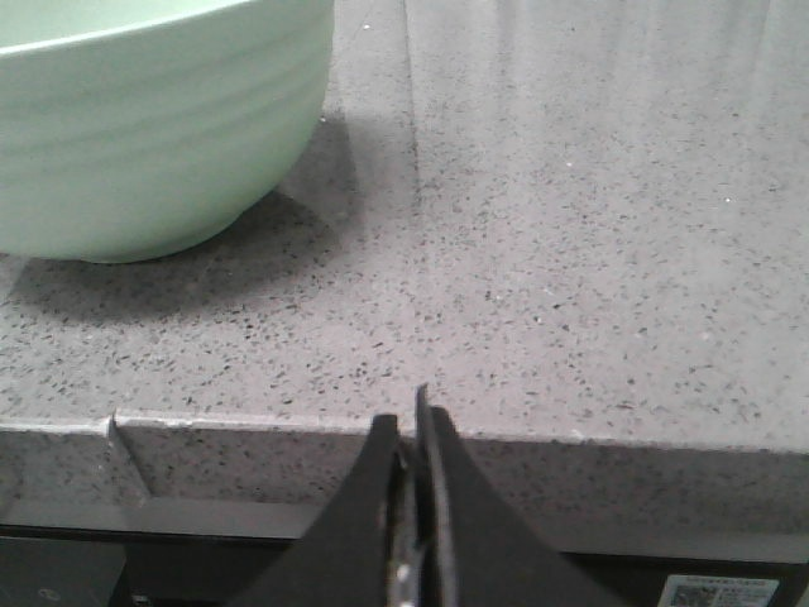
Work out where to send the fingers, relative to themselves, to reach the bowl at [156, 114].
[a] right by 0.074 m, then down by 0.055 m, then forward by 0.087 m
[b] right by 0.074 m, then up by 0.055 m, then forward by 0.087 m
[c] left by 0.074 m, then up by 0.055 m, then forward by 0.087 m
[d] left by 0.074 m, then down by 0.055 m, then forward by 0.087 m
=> [c] left by 0.074 m, then up by 0.055 m, then forward by 0.087 m
